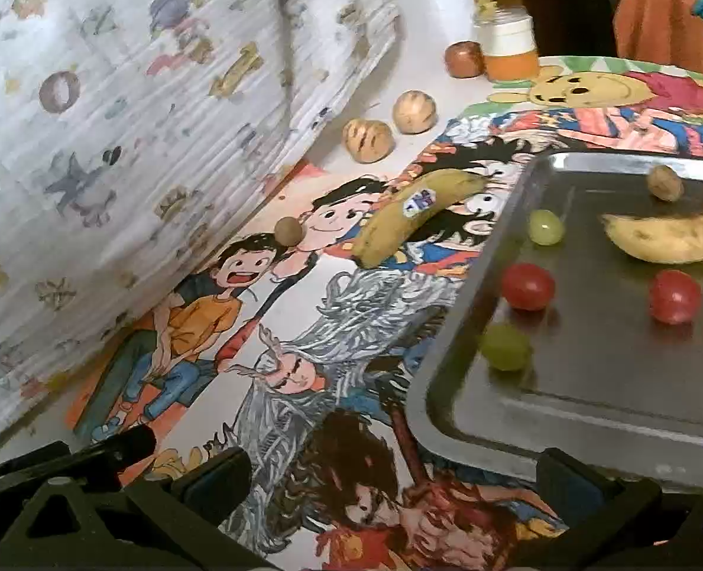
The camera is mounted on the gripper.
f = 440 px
What depth does the camera see point 525,460 at in meters?
0.168 metres.
Guess how far point 113,195 is from the lens. [meters]
0.331 metres.
Identify whichever of point 317,459 and point 253,129 lies farther from the camera.
Point 253,129.
If you measured straight from point 253,129 to point 113,195 with a ruler, what would you get in meters?
0.154 metres.
